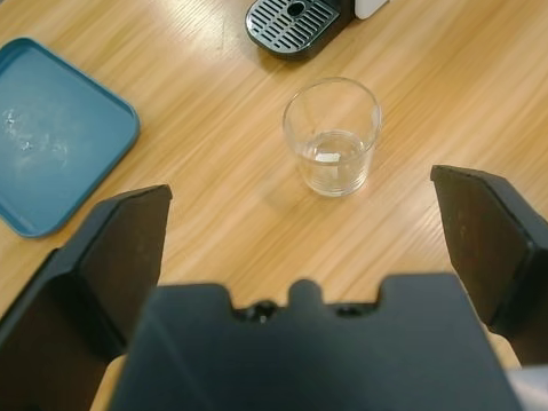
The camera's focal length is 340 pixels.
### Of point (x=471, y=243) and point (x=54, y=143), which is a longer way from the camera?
Point (x=54, y=143) sits farther back.

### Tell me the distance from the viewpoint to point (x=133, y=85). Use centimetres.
The depth is 39.8 centimeters.

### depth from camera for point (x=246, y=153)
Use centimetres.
Roughly 34.5 centimeters from the viewpoint.

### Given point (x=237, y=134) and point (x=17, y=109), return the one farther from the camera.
The more distant is point (x=17, y=109).

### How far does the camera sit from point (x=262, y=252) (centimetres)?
About 31.3 centimeters.

